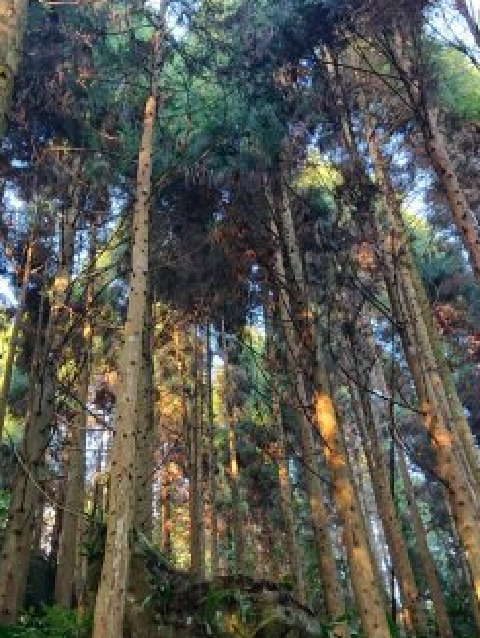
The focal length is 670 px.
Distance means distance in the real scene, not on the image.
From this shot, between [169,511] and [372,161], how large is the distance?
11419mm

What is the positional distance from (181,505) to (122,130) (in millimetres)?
13843

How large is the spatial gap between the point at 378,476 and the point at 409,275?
3.31 metres

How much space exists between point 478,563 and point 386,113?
784cm

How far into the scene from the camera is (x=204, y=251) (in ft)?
35.4

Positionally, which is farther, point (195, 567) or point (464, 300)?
point (464, 300)

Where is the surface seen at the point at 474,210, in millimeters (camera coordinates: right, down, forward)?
(4318, -1936, 13219)

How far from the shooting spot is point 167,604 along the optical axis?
263 inches

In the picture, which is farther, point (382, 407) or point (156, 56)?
point (382, 407)

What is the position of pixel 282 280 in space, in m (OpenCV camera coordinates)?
(0.55, -0.49, 9.37)

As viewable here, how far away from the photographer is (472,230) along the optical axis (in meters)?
8.62

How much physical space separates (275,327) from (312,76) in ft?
12.1

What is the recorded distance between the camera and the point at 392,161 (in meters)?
12.7

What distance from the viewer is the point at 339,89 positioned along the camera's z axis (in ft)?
32.8

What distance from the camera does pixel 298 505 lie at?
20.4 metres

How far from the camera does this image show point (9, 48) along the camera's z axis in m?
4.03

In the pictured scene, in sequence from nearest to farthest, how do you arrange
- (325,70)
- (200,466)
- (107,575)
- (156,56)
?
(107,575)
(156,56)
(325,70)
(200,466)

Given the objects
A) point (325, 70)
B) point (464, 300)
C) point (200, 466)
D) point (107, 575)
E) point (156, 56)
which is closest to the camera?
point (107, 575)

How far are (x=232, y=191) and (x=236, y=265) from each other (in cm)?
107

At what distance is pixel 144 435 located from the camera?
9603 millimetres

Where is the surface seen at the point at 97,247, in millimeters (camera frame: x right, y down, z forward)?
(-2206, -1069, 10460)

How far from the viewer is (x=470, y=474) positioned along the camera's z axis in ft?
30.4

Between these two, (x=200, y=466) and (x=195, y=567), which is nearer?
(x=195, y=567)
